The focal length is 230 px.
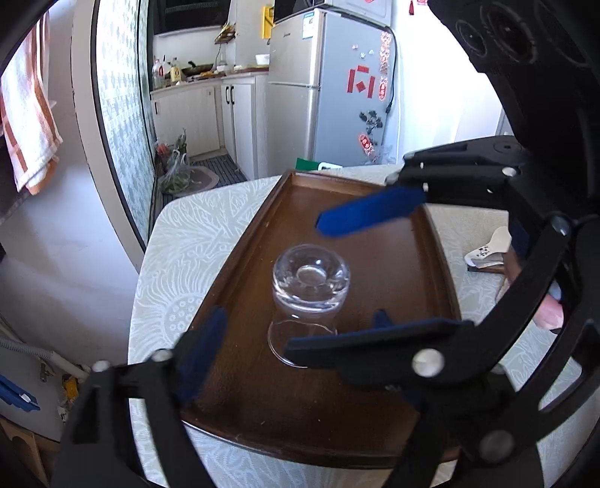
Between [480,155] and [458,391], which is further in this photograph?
[480,155]

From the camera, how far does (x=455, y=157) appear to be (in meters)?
0.087

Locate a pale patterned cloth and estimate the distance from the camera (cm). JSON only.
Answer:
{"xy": [195, 240], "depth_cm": 21.9}

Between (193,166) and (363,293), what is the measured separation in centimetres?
195.1

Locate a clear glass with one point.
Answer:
(309,296)

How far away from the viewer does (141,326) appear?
14.3 cm

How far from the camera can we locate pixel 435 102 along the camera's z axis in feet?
2.120

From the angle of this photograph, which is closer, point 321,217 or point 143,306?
point 321,217

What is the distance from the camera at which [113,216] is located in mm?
416

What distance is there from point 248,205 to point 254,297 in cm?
14.0

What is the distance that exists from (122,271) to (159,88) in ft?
5.550

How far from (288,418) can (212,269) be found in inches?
5.40

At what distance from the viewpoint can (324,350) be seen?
0.211 ft

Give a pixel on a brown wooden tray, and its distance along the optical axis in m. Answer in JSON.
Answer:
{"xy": [375, 424], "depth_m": 0.098}

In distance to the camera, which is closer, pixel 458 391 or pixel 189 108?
pixel 458 391

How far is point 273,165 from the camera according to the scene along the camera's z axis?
1138 millimetres

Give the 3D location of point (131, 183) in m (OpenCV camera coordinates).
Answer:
(-0.682, -0.264, 0.737)

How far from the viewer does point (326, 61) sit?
58.5cm

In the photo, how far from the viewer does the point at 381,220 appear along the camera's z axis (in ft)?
0.356

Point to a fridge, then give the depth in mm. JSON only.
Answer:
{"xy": [326, 86], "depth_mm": 653}

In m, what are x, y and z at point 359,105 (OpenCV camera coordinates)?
(0.236, -0.554, 0.751)
